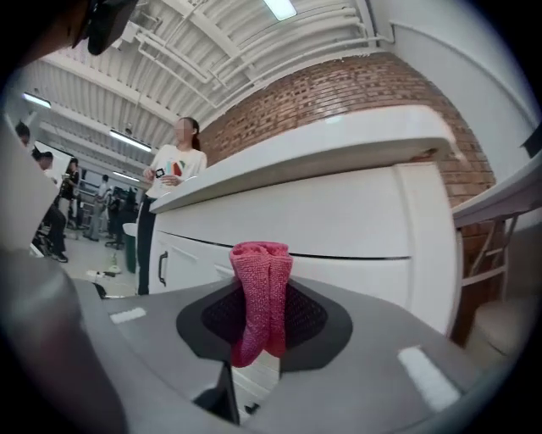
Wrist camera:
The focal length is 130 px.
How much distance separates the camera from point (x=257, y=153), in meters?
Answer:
It's about 0.156 m away.
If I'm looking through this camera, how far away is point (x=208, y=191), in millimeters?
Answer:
Depth: 231 mm.
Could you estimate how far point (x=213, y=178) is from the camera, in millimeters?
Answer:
Roughly 200 mm from the viewpoint.
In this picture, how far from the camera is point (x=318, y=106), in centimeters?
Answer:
Approximately 70.8 cm.
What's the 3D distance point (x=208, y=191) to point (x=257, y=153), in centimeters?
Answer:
I'd say 13.1 cm.
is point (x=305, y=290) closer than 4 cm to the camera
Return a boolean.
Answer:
false
